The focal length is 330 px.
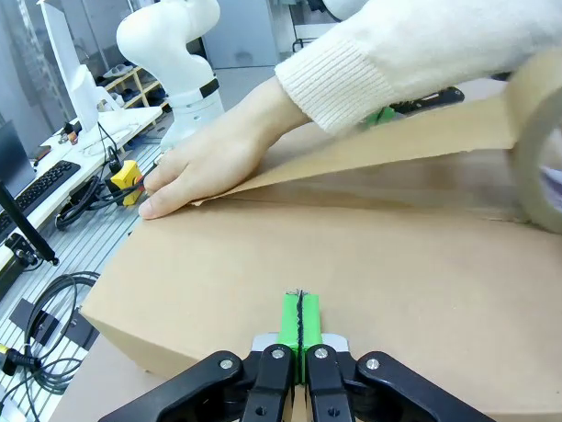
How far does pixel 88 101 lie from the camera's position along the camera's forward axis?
2.434 feet

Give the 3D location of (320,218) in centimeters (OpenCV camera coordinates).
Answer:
(2.5, 0.5, 21.0)

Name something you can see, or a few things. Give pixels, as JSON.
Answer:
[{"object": "tape roll", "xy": [544, 149]}]

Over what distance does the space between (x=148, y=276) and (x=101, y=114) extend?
1.02 metres

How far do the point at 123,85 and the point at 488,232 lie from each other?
3.17m

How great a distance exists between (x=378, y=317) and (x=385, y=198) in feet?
0.30

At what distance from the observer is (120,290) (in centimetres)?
20.1

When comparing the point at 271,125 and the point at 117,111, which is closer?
the point at 271,125

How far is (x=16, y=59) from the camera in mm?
1695

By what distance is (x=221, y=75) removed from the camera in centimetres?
360.5

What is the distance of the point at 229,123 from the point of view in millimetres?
234

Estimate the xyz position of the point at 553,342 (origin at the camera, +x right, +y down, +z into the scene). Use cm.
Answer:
(13.7, 6.4, 11.6)

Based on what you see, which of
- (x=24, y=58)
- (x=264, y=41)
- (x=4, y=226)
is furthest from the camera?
(x=264, y=41)

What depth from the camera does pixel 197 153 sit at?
0.791 ft

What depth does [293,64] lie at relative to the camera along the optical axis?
8.19 inches

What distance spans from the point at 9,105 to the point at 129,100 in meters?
1.11

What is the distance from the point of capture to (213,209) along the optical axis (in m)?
0.25

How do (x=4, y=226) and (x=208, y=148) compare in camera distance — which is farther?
(x=4, y=226)
